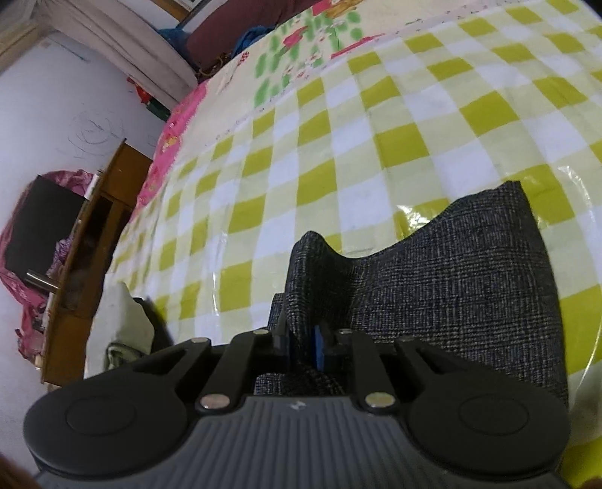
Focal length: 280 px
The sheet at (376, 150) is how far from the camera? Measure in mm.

About 288 millimeters.

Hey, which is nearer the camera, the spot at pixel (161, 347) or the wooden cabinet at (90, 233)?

The spot at pixel (161, 347) is in front.

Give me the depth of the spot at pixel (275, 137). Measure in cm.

I'd estimate 44.1 centimeters.

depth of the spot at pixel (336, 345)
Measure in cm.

Roughly 9.6 centimeters.

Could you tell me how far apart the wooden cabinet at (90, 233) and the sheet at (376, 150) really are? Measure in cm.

They're about 150.3 centimeters apart.

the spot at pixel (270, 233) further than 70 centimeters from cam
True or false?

false

